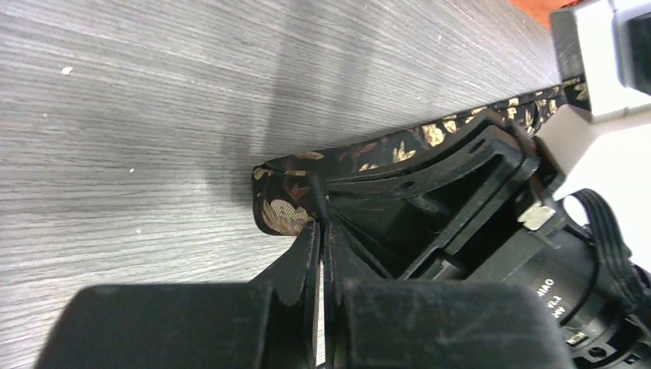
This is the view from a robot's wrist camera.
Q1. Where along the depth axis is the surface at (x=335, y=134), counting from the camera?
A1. The surface at (x=335, y=134) sits about 23.0 centimetres away.

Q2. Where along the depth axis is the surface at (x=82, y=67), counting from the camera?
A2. The surface at (x=82, y=67) sits about 12.6 centimetres away.

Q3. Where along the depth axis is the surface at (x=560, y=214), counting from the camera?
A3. The surface at (x=560, y=214) sits about 10.4 centimetres away.

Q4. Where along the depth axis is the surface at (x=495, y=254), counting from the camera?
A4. The surface at (x=495, y=254) sits about 12.1 centimetres away.

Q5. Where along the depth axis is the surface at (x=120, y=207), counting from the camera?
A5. The surface at (x=120, y=207) sits about 15.1 centimetres away.

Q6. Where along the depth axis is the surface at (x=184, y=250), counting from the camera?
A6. The surface at (x=184, y=250) sits about 17.8 centimetres away.

